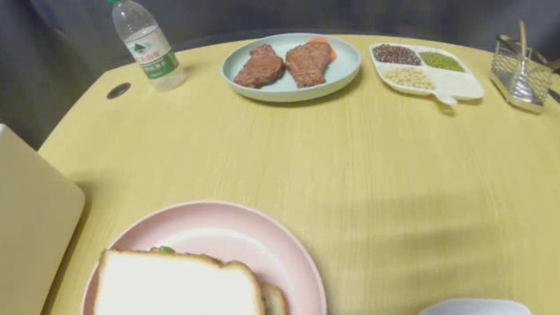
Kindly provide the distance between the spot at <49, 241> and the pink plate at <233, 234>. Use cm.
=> 21.8 centimetres
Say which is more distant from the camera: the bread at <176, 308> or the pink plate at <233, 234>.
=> the pink plate
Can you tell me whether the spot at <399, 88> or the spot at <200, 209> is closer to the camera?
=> the spot at <200, 209>
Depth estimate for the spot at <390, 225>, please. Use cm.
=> 23.2 centimetres
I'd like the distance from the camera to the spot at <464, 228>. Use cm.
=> 21.9 centimetres
